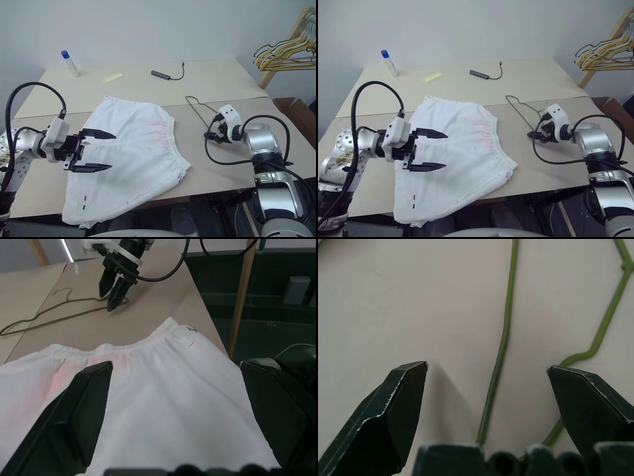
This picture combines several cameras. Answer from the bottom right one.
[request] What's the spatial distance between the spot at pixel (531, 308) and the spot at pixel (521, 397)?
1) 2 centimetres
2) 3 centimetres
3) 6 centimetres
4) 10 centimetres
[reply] 3) 6 centimetres
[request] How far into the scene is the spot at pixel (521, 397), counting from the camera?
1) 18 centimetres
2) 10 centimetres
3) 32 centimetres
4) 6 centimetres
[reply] 2) 10 centimetres
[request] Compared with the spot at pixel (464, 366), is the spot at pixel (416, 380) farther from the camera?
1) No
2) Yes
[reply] 1) No
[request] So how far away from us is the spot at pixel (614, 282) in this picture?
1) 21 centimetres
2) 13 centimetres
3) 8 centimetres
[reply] 2) 13 centimetres
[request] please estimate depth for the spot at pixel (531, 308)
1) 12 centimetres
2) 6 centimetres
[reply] 1) 12 centimetres
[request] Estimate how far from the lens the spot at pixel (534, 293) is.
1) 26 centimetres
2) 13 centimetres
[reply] 2) 13 centimetres
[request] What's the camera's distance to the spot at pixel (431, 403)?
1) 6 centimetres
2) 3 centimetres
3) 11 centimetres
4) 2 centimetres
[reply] 3) 11 centimetres
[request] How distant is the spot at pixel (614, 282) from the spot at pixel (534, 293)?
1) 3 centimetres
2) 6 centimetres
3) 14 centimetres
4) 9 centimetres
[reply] 2) 6 centimetres
